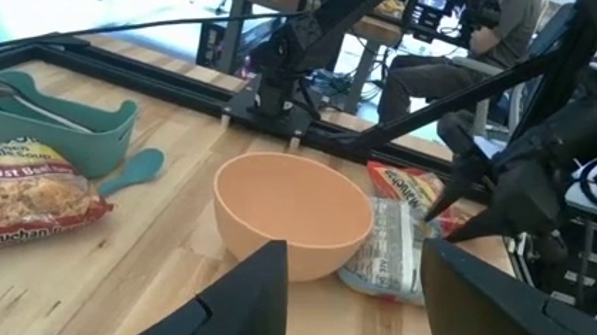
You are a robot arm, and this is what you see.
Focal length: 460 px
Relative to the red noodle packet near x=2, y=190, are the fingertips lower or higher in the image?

lower

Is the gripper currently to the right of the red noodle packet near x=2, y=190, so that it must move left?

yes

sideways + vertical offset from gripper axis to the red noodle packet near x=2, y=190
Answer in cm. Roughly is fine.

26cm to the left; 7cm down

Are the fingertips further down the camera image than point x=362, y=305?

no

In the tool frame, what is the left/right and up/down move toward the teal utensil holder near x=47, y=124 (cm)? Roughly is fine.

27cm to the left; 4cm down

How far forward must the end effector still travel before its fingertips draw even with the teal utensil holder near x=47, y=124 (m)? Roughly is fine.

0.33m

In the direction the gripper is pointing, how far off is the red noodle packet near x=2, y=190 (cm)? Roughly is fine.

24cm

